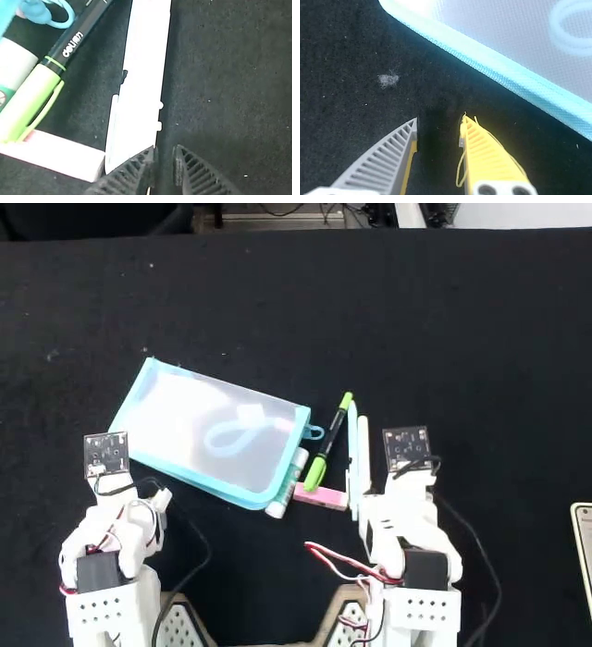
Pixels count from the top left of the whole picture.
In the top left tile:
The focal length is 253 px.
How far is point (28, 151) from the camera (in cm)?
12.5
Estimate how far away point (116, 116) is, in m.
0.14
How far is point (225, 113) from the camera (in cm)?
14.7
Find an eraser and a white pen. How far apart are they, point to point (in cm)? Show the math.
Eraser: pixel (53, 156), depth ≈ 12.5 cm
White pen: pixel (141, 83), depth ≈ 14.0 cm
Difference across the image ≈ 5.6 cm
Depth difference = 14.0 - 12.5 = 1.5 cm
Total distance = sqrt(difference across the image^2 + depth difference^2) = sqrt(5.6^2 + 1.5^2) = 5.8 cm
